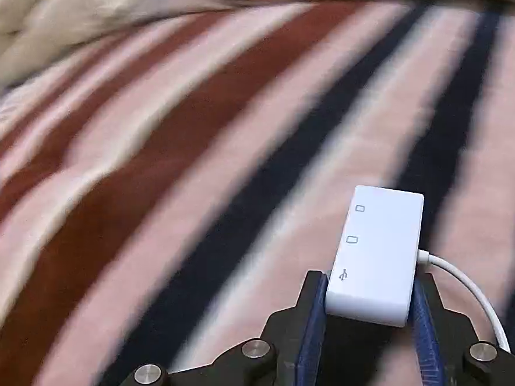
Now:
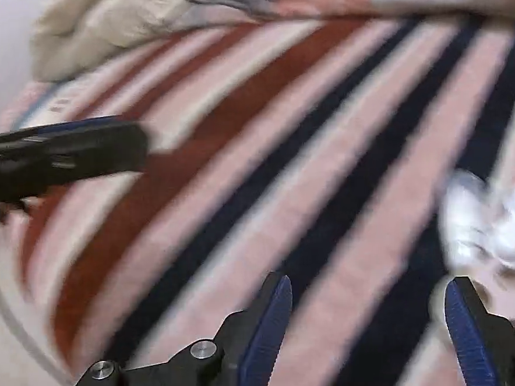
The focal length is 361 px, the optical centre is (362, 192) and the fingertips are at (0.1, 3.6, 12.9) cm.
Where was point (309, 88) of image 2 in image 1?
[305, 81]
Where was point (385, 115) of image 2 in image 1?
[421, 116]
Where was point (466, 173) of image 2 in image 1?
out of view
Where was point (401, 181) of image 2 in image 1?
[468, 218]
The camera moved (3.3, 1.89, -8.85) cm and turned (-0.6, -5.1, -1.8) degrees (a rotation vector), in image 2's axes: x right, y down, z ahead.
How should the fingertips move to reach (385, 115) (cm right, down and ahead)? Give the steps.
Match in image 1: (421, 116)
Lens distortion: small
Without the rotation = (421, 116) rotated by (0.6, 5.1, 1.8) degrees = (457, 113)
Parallax in x = 457 − 385 = 72 px
Pixels from centre = 457 − 362 = 95 px
Depth = (focal length × move right − pixels from centre × move ahead) ÷ parallax = (361 × 3.3 − 95 × (-8.85)) ÷ 72 = (1191.3 − (-840.75)) ÷ 72 = 2032.05 ÷ 72 = 28.2 cm
Right of the camera = (x − centre x) × depth ÷ focal length = (385 − 362) × 28.2 ÷ 361 = 1.8 cm
Down from the camera = (y − centre y) × depth ÷ focal length = (115 − 192) × 28.2 ÷ 361 = -6.0 cm
From the fingertips = (right, down, depth) − fingertips = (1.8, -6.0, 28.2) − (0.1, 3.6, 12.9) = (1.7, -9.6, 15.3) cm
If I closed now, would that point be between the fingertips? no
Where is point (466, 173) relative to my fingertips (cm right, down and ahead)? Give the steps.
Match in image 1: out of view, so can't triangulate
Depth by eye ≈ 23.0 cm
Right of the camera ≈ 6.8 cm
Down from the camera ≈ -1.2 cm
From the fingertips = (right, down, depth) − fingertips = (6.8, -1.2, 23.0) − (0.1, 3.6, 12.9) = (6.7, -4.8, 10.1) cm
If I closed now, would that point be between the fingertips? no
